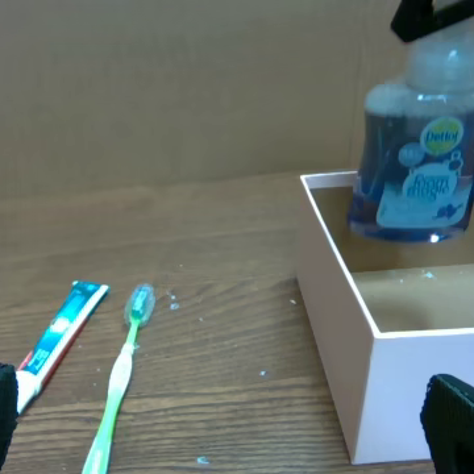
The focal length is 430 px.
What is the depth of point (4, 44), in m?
0.51
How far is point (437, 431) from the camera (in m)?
0.09
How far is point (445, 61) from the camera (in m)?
0.23
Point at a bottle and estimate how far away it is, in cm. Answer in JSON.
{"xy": [436, 112], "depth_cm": 23.8}
